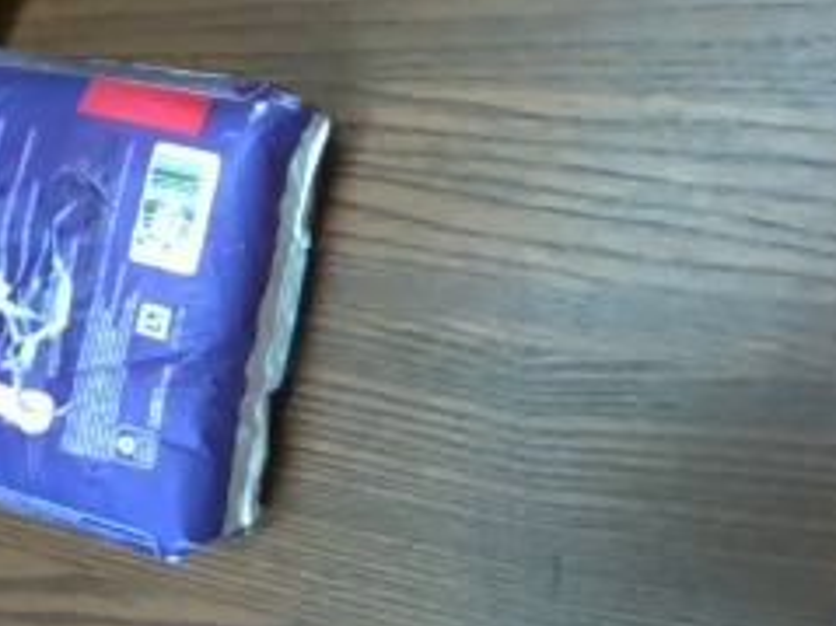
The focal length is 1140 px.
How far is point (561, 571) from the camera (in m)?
0.313
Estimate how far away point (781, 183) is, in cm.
30.2
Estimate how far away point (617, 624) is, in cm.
30.7
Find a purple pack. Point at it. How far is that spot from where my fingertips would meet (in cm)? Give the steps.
Where the fingertips would meet: pixel (287, 590), depth ≈ 9.5 cm
Purple pack: pixel (71, 340), depth ≈ 30.7 cm
Forward = object depth - fingertip depth = 30.7 - 9.5 = 21.2 cm
Right of the fingertips ≈ -5.9 cm
Down from the fingertips ≈ 1.0 cm
Straight-line distance = sqrt(forward^2 + right^2 + down^2) = sqrt(21.2^2 + (-5.9)^2 + 1.0^2) = 22.0 cm
